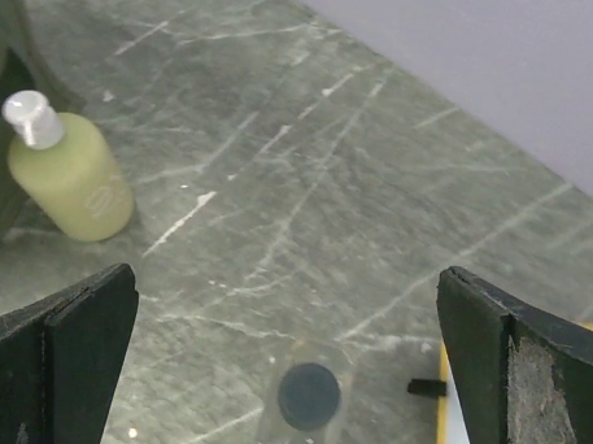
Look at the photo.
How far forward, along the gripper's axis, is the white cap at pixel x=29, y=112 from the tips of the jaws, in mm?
Approx. 208 mm.

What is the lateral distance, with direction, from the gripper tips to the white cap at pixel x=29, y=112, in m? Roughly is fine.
0.20 m left.

